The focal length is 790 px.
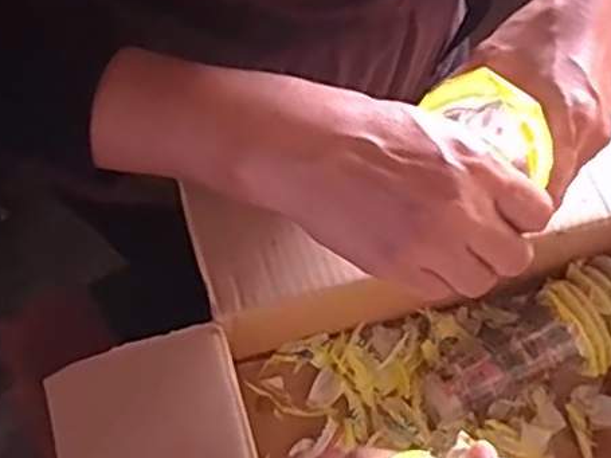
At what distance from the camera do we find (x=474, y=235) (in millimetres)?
349

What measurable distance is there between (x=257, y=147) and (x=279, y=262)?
20.4cm

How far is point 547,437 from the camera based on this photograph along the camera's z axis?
1.990 feet

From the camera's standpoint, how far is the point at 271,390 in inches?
24.16

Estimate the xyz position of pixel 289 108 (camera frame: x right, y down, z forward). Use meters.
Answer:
(-0.007, -0.051, 0.340)

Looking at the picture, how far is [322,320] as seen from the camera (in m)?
0.62

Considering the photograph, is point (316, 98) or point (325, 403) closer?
point (316, 98)

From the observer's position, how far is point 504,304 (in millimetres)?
659

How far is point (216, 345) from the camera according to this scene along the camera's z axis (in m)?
0.50

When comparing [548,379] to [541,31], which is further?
[548,379]

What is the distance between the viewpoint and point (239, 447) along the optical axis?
47.3 cm

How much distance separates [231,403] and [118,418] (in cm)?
7.1

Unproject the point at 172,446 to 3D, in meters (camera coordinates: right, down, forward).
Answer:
(-0.081, 0.132, 0.470)

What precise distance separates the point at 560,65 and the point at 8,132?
1.01 meters

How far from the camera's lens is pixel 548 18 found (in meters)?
0.41

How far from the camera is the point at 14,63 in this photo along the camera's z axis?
3.724 ft

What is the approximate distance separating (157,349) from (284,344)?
0.15 metres

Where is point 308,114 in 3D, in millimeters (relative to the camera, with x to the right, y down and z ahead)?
(1, -48, 339)

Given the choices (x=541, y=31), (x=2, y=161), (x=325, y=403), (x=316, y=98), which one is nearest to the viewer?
(x=316, y=98)

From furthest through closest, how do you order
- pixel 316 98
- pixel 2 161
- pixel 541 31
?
pixel 2 161, pixel 541 31, pixel 316 98

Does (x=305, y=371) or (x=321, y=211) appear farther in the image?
(x=305, y=371)

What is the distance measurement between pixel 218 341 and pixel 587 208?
10.86 inches

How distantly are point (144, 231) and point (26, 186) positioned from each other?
0.77m
